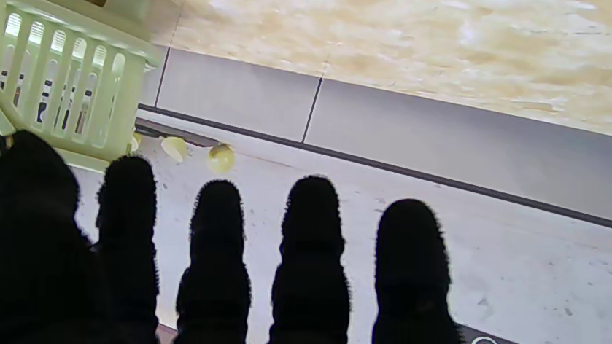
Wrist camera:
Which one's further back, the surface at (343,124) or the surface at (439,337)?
The surface at (343,124)
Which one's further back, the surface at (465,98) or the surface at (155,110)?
The surface at (155,110)
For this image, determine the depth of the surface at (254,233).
23.0 inches
